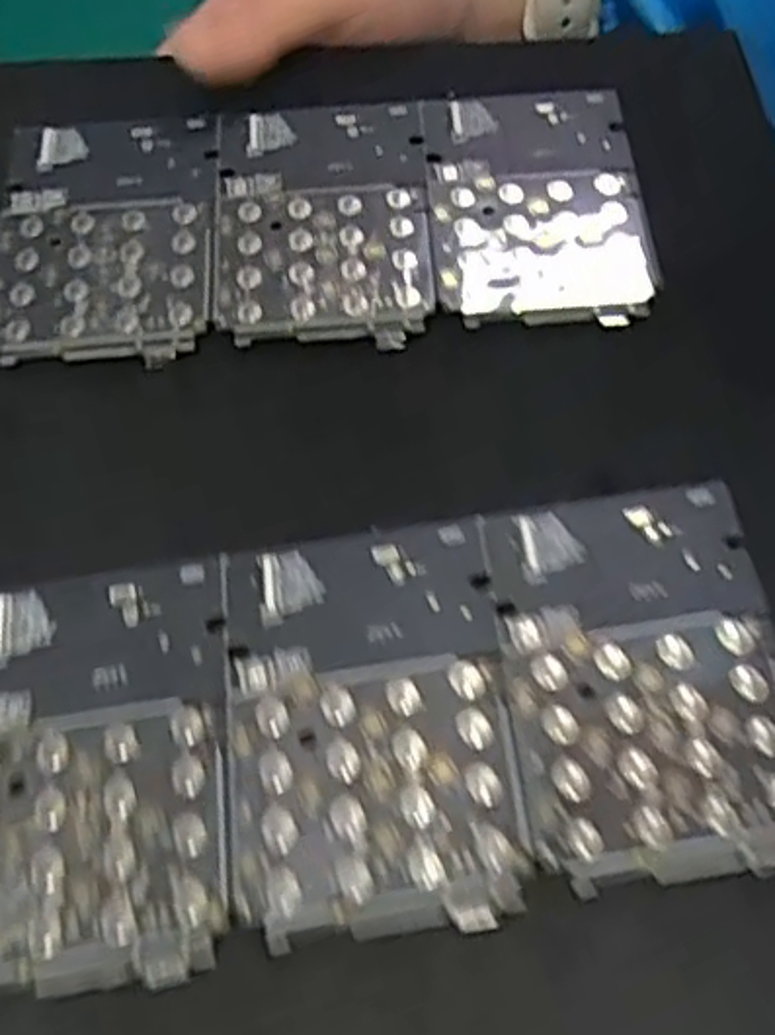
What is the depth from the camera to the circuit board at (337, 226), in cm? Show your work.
Edge pixels: (328, 107), (326, 340)
Actual size across the view ~ 6.0 cm
Size in the image = sqrt((328 - 326)**2 + (340 - 107)**2) = 233 px
Focal length ~ 1090 px
Depth = focal length * actual size / size in the image = 1090 * 6.0 / 233 = 28.1 cm
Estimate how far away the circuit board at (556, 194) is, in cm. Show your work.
Edge pixels: (430, 208), (644, 209)
Actual size across the view ~ 5.6 cm
Size in the image = sqrt((644 - 430)**2 + (209 - 208)**2) = 214 px
Depth = focal length * actual size / size in the image = 1090 * 5.6 / 214 = 28.5 cm
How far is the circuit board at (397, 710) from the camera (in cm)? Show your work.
Edge pixels: (378, 534), (378, 937)
Actual size across the view ~ 8.0 cm
Size in the image = 937 - 534 = 403 px
Depth = focal length * actual size / size in the image = 1090 * 8.0 / 403 = 21.6 cm
